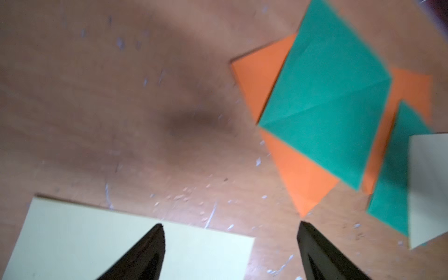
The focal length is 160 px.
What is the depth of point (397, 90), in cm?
26.3
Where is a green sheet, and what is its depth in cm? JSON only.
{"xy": [322, 113], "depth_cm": 20.9}
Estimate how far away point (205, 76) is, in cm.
15.9
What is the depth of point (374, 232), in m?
0.246
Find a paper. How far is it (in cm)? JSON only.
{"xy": [73, 238], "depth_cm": 12.7}
